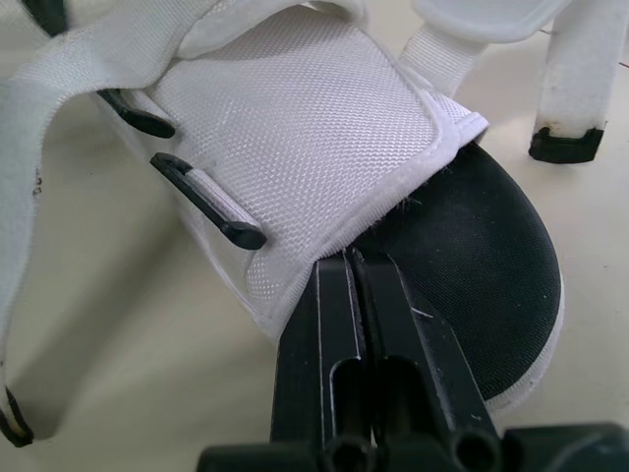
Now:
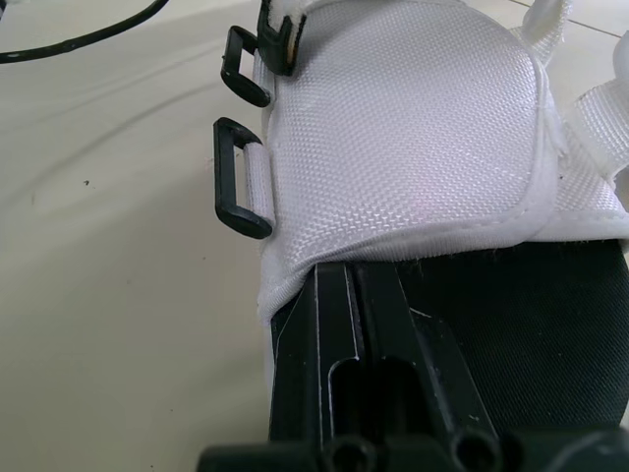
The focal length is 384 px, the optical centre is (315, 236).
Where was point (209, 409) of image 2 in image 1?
[96, 380]
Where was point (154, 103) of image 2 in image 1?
hidden
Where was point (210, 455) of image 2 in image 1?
on the gripper
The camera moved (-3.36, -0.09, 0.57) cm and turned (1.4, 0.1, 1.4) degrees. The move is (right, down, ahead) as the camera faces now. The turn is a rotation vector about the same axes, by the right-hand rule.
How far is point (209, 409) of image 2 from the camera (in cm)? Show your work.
Same point in image 1: (96, 380)
Lens distortion: small
With the camera's turn undone = (96, 380) rotated by (-1.4, -0.1, -1.4) degrees = (97, 396)
Disparity in x = 97 - 209 = -112 px
Pixels from centre = 97 - 315 = -218 px
Depth = (focal length * move right - pixels from centre * move ahead) / disparity = (384 * (-3.36) - (-218) * 0.57) / (-112) = (-1290.24 - (-124.26)) / (-112) = -1165.98 / (-112) = 10.4 cm
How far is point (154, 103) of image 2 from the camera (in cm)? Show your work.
Same point in image 1: hidden, so can't triangulate
Estimated depth ~ 21.0 cm
